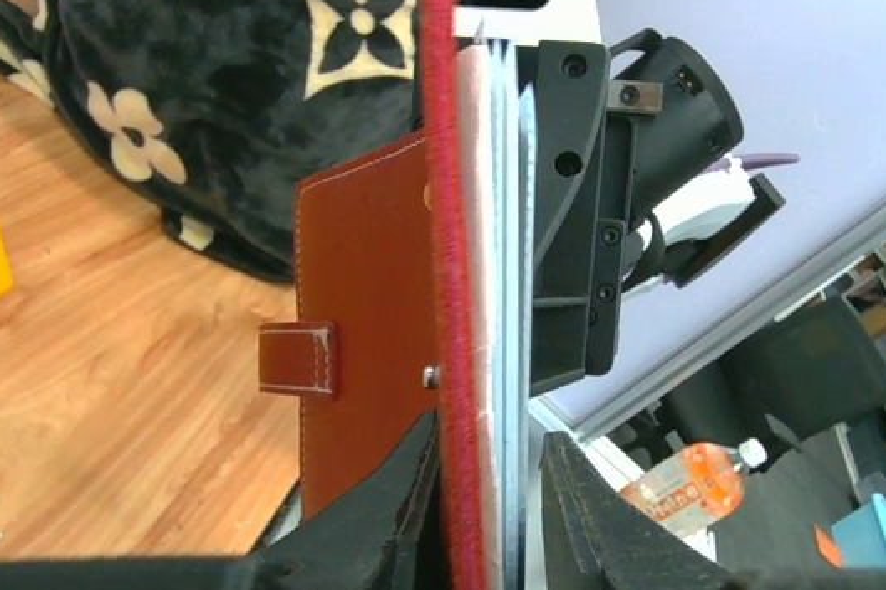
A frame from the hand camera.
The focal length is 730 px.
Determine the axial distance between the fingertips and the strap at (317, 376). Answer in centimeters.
2.1 cm from the fingertips.
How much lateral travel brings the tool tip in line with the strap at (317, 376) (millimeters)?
It's 44 mm left.
